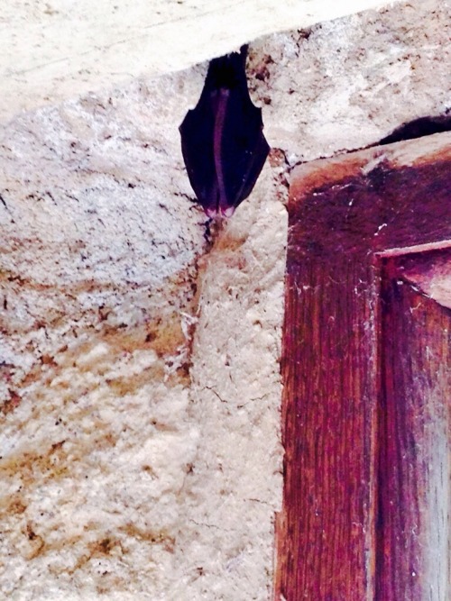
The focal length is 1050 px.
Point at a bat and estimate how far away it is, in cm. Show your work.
Location: (224, 138)
Edges: (220, 215), (231, 53)
Apparent span = √((231 − 220)² + (215 − 53)²) = 162 px
Real span ≈ 8.7 cm
Distance = focal length × real span ÷ apparent span = 1050 × 8.7 ÷ 162 = 56.4 cm
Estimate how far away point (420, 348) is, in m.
0.497
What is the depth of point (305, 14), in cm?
48.9
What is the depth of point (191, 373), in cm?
56.8
